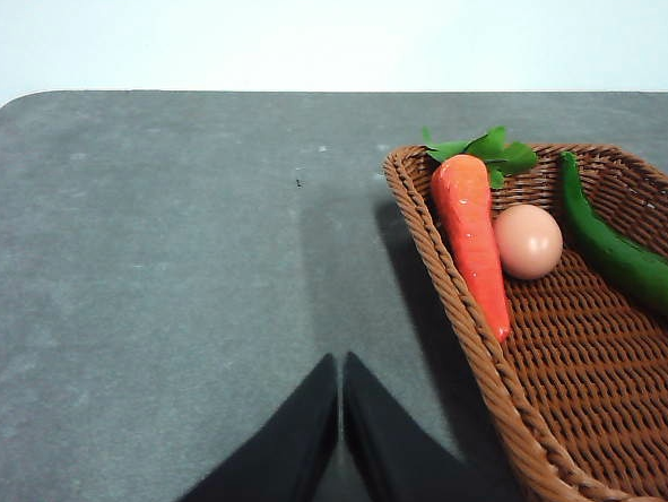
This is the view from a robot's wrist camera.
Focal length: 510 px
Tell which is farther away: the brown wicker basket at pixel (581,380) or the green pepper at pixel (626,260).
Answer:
It would be the green pepper.
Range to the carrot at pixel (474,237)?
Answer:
Its depth is about 31.7 cm.
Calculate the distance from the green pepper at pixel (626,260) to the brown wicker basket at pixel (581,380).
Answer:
Just about 9.8 cm.
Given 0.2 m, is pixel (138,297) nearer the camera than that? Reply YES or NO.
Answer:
NO.
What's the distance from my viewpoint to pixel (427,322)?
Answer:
Roughly 31.9 cm.
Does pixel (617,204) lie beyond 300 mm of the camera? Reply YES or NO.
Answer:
YES.
